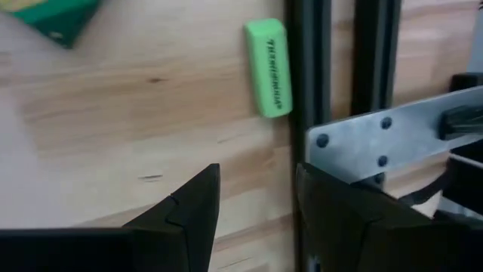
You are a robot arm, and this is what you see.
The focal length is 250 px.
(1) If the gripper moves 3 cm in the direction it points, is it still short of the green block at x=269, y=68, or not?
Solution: Yes
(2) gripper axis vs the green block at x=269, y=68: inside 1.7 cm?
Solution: No
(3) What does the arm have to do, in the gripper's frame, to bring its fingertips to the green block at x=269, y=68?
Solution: 0.7 cm right, 4.1 cm up, 5.9 cm forward
